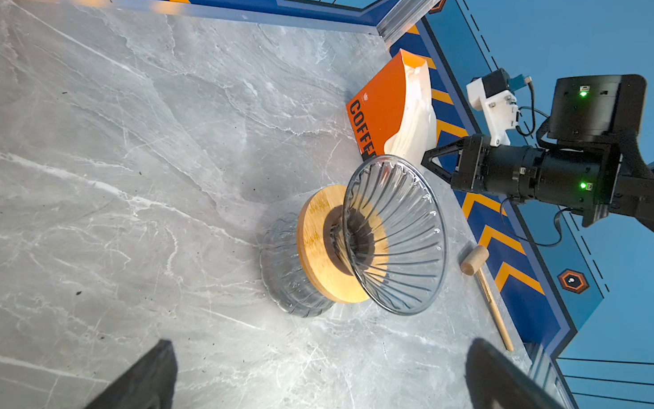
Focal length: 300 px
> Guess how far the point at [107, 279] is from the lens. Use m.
about 0.249 m
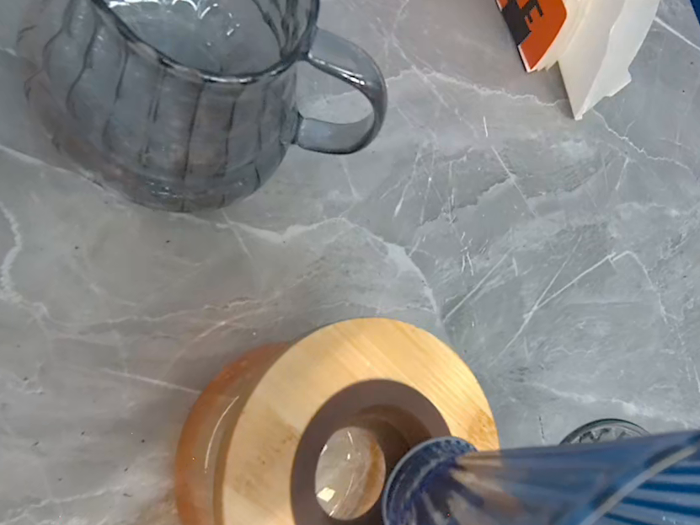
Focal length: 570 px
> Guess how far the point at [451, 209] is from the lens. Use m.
about 0.334 m
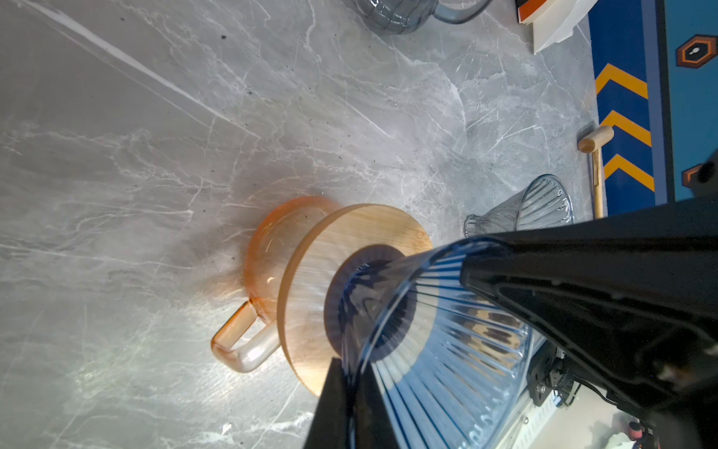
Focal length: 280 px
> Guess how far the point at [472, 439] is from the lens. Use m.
about 0.124 m
